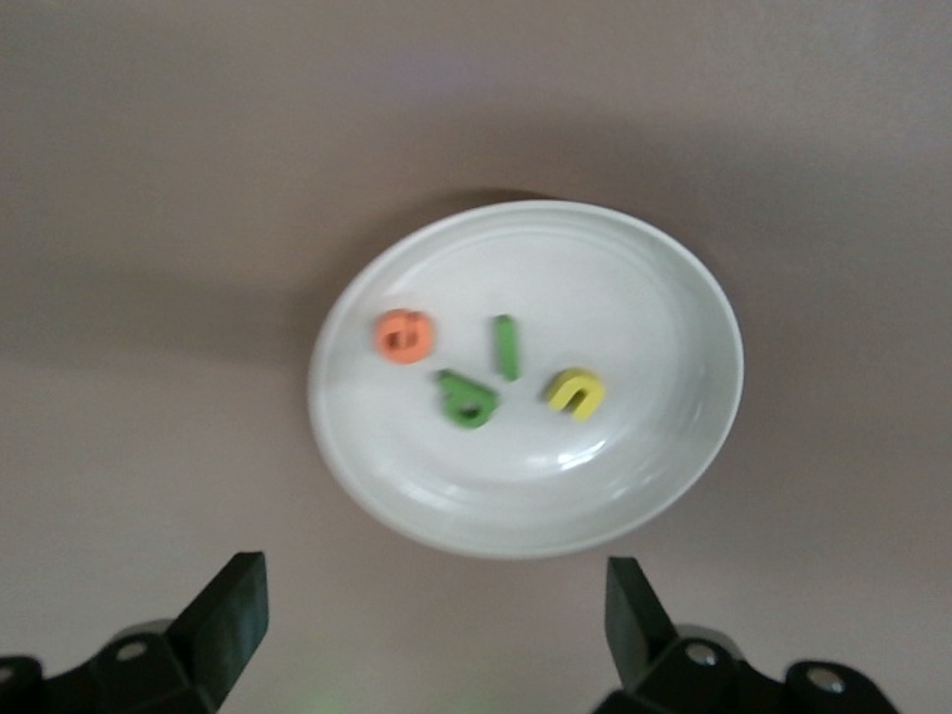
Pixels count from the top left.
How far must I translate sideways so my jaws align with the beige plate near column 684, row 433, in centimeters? 11.6 centimeters right, more or less.
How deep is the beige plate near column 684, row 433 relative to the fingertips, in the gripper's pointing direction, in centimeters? 12.9 centimeters from the fingertips.
